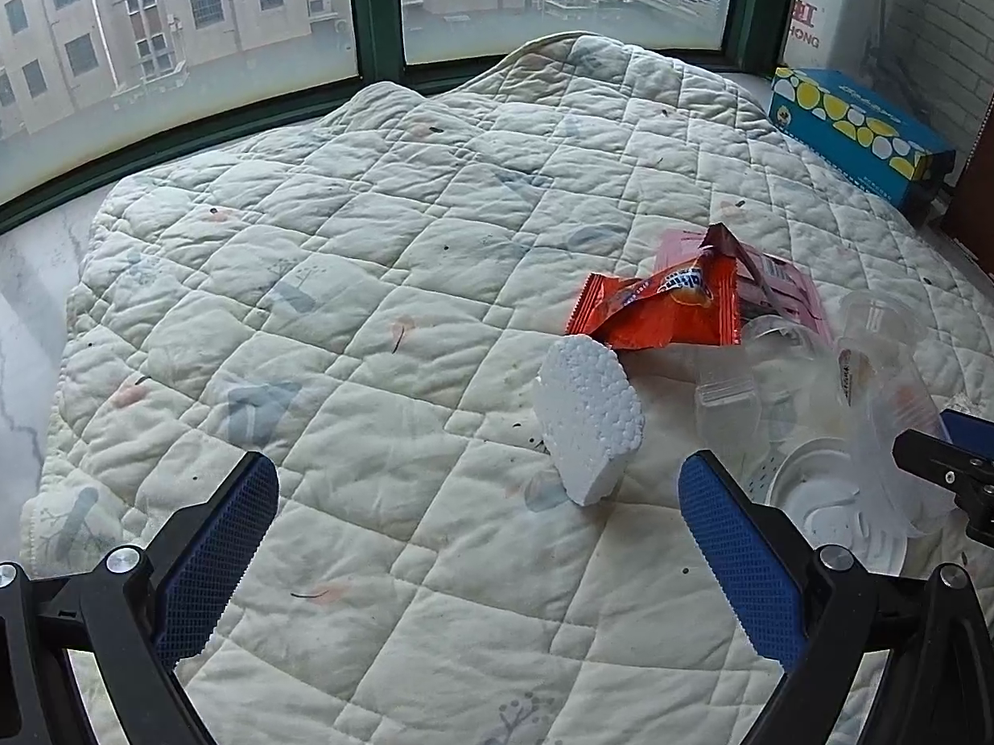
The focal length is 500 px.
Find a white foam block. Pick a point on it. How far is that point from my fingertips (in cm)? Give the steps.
Where the fingertips would meet: pixel (473, 446), depth ~ 13.1 cm
White foam block: pixel (584, 400), depth ~ 18.5 cm
Ahead = object depth - fingertip depth = 18.5 - 13.1 = 5.4 cm
Right of the fingertips ~ 4.3 cm
Down from the fingertips ~ -0.3 cm
Total distance = sqrt(ahead**2 + right**2 + down**2) = sqrt(5.4**2 + 4.3**2 + (-0.3)**2) = 6.9 cm
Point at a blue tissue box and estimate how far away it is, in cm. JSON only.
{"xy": [879, 146], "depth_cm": 37.4}
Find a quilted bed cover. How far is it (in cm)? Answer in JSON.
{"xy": [347, 294], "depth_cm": 31.2}
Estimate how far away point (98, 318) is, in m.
0.298
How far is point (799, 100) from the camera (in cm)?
45.8
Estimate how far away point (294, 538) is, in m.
0.204
